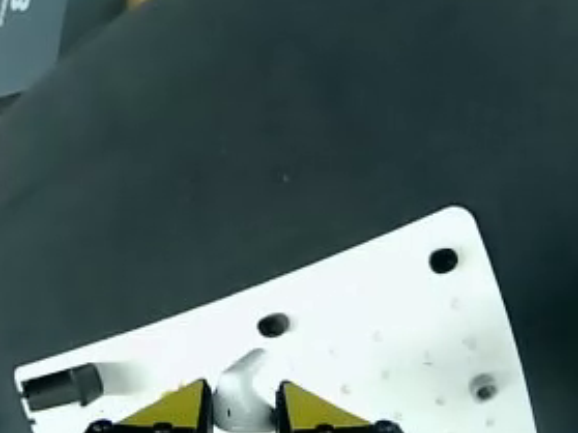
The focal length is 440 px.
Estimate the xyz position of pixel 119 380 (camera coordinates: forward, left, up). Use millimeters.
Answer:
(222, 95, -93)

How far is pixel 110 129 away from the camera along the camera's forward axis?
0.241 m

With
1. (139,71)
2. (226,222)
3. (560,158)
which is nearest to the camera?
(560,158)

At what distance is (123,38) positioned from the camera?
244 millimetres

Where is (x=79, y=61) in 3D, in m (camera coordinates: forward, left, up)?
(0.253, 0.137, 0.105)

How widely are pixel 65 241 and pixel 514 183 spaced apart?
0.253 meters

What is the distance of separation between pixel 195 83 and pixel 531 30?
180 mm

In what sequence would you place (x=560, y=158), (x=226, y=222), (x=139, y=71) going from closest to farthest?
(x=560, y=158), (x=226, y=222), (x=139, y=71)

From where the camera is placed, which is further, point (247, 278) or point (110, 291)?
point (110, 291)

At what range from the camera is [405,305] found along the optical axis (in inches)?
7.26

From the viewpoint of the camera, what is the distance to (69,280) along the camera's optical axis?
24.4cm

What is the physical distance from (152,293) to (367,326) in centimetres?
11.6

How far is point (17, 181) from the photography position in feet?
0.865

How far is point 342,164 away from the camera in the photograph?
0.203m

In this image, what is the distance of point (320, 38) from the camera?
209mm

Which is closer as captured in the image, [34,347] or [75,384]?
[75,384]

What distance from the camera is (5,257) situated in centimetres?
26.4

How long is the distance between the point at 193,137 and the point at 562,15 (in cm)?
20.8

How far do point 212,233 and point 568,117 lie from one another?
0.187 metres

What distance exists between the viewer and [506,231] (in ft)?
0.593

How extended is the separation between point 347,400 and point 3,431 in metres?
0.276

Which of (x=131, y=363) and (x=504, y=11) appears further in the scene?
(x=131, y=363)

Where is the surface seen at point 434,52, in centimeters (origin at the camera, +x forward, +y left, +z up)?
(19.3, -7.1, 7.8)
